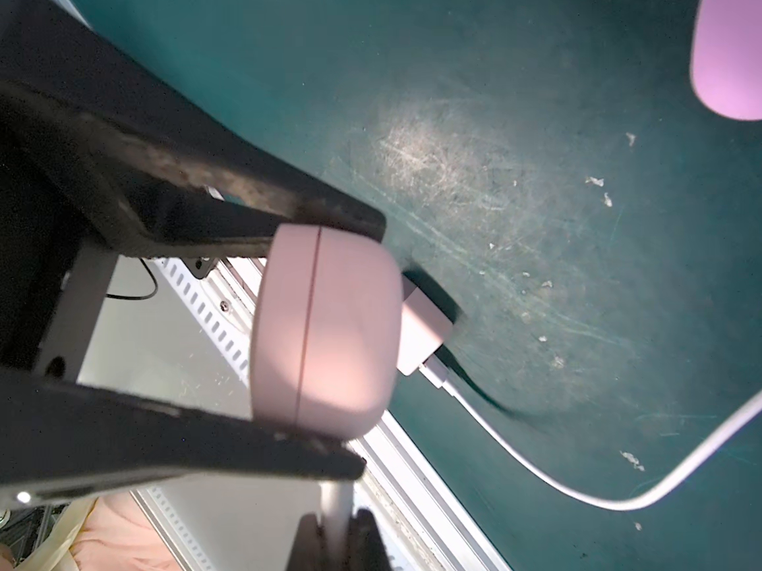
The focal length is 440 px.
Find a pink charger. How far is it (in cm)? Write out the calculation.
Location: (329, 305)
Edges: (254, 321), (398, 343)
Span in pixels = sqrt((398 - 254)^2 + (343 - 321)^2) = 146 px
Actual span ≈ 2.8 cm
Depth = focal length * actual span / span in pixels = 440 * 2.8 / 146 = 8.4 cm
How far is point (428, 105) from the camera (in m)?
0.240
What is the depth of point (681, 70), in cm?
17.8
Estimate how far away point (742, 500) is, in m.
0.220
